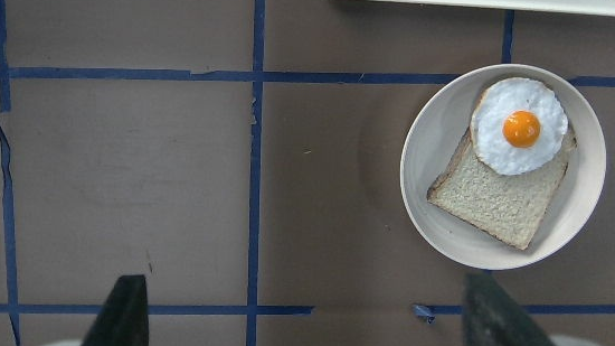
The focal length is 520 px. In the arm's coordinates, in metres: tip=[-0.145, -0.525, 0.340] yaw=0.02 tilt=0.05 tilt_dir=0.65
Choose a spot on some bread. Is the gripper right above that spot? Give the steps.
Bread: at (507, 206)
Where the gripper would land: (263, 130)
Error right in the image ≈ 0.233 m
Error up in the image ≈ -0.077 m
Image right, in the arm's axes = (cos(yaw), sin(yaw)) = (cos(0.02), sin(0.02)) = (1.000, 0.020)
Image up, in the arm's axes = (-sin(yaw), cos(yaw)) = (-0.020, 1.000)
Move = error right × image right + error up × image up = 0.233 × (1.000, 0.020) + (-0.077) × (-0.020, 1.000) = (0.235, -0.072) m
Target = tip + move = (-0.145, -0.525) + (0.235, -0.072) = (0.090, -0.597) m
Length of the move = √(0.235² + (-0.072)²) = 0.246 m
Lined up (within 0.02 m)? 0.246 ≥ 0.02, so no
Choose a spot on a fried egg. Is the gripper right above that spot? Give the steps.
Fried egg: at (519, 121)
Where the gripper would land: (263, 130)
Error right in the image ≈ 0.234 m
Error up in the image ≈ 0.007 m
Image right, in the arm's axes = (cos(yaw), sin(yaw)) = (cos(0.02), sin(0.02)) = (1.000, 0.020)
Image up, in the arm's axes = (-sin(yaw), cos(yaw)) = (-0.020, 1.000)
Move = error right × image right + error up × image up = 0.234 × (1.000, 0.020) + 0.007 × (-0.020, 1.000) = (0.234, 0.012) m
Target = tip + move = (-0.145, -0.525) + (0.234, 0.012) = (0.089, -0.513) m
Length of the move = √(0.234² + 0.012²) = 0.234 m
Lined up (within 0.02 m)? 0.234 ≥ 0.02, so no
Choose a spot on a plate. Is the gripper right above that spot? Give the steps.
Plate: at (437, 130)
Where the gripper would land: (263, 130)
Error right in the image ≈ 0.169 m
Error up in the image ≈ -0.003 m
Image right, in the arm's axes = (cos(yaw), sin(yaw)) = (cos(0.02), sin(0.02)) = (1.000, 0.020)
Image up, in the arm's axes = (-sin(yaw), cos(yaw)) = (-0.020, 1.000)
Move = error right × image right + error up × image up = 0.169 × (1.000, 0.020) + (-0.003) × (-0.020, 1.000) = (0.169, 0.000) m
Target = tip + move = (-0.145, -0.525) + (0.169, 0.000) = (0.024, -0.525) m
Length of the move = √(0.169² + 0.000²) = 0.169 m
Lined up (within 0.02 m)? 0.169 ≥ 0.02, so no
